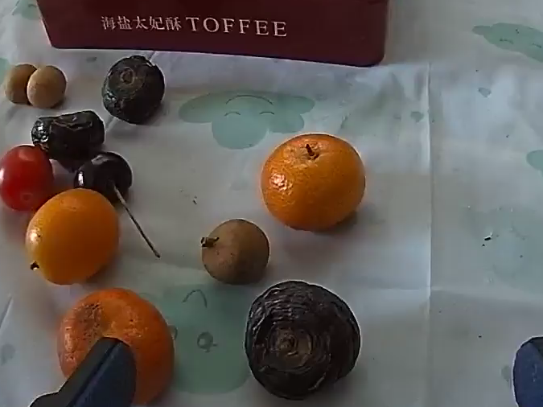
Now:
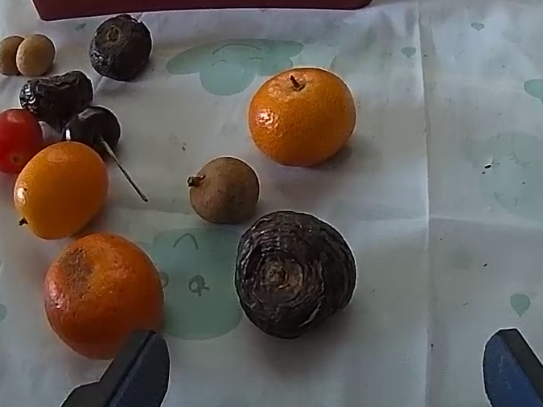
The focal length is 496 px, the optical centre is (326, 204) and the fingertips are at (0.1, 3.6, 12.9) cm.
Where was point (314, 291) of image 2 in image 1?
[321, 360]
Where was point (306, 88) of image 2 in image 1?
[321, 157]
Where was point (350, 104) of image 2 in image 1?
[361, 174]
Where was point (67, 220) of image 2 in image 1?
[78, 268]
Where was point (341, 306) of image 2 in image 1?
[344, 374]
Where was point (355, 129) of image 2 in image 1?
[364, 197]
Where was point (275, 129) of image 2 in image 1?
[288, 196]
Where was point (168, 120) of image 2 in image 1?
[179, 170]
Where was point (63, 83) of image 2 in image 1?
[76, 124]
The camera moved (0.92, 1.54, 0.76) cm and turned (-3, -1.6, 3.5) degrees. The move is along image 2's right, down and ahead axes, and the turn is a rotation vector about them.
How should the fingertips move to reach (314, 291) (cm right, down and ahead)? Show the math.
Match in image 1: (321, 360)
Lens distortion: too large to triangulate
Depth ≈ 14.7 cm
Right of the camera = (x - centre x) * depth / focal length = (314 - 326) * 14.7 / 496 = -0.4 cm
Down from the camera = (y - centre y) * depth / focal length = (291 - 204) * 14.7 / 496 = 2.6 cm
Offset = (right, down, depth) - fingertips = (-0.4, 2.6, 14.7) - (0.1, 3.6, 12.9) = (-0.5, -1.0, 1.8) cm
Between the fingers? no
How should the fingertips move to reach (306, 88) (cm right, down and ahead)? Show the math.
Match in image 1: (321, 157)
Lens distortion: small
With the camera's turn undone = (321, 157) rotated by (3, 1.6, -3.5) degrees = (331, 131)
Parallax in y = 131 - 88 = 43 px
Pixels from centre = 131 - 204 = -73 px
Depth = (focal length * move down - pixels from centre * move ahead) / parallax = (496 * 1.54 - (-73) * 0.76) / 43 = (763.84 - (-55.48)) / 43 = 819.32 / 43 = 19.1 cm
Right of the camera = (x - centre x) * depth / focal length = (306 - 326) * 19.1 / 496 = -0.8 cm
Down from the camera = (y - centre y) * depth / focal length = (88 - 204) * 19.1 / 496 = -4.5 cm
Offset = (right, down, depth) - fingertips = (-0.8, -4.5, 19.1) - (0.1, 3.6, 12.9) = (-0.9, -8.1, 6.2) cm
Between the fingers? no
